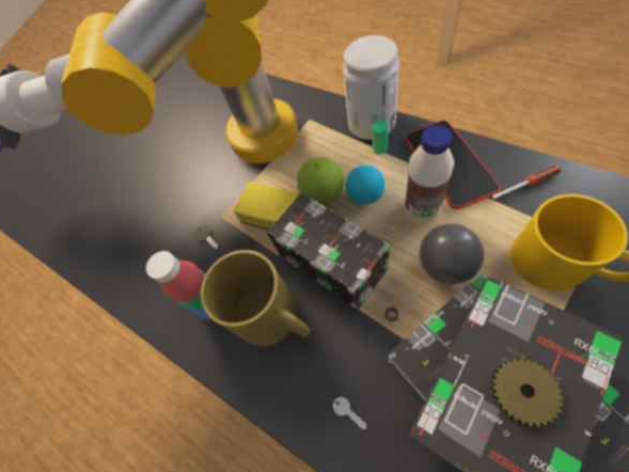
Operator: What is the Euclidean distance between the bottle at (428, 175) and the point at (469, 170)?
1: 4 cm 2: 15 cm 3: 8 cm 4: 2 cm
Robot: 2
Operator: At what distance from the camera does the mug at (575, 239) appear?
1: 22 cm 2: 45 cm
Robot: 2
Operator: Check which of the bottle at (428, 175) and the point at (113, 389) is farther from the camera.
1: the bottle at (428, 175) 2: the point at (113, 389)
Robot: 2
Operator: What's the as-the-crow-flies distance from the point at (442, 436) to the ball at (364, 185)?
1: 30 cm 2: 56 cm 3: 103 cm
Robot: 1
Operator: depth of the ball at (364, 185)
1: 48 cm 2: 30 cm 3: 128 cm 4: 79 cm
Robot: 1
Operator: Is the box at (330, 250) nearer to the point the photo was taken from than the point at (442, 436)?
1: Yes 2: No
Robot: 2
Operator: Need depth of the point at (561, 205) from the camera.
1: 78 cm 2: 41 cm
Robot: 2
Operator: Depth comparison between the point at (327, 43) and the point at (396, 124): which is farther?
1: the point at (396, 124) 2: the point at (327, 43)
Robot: 2
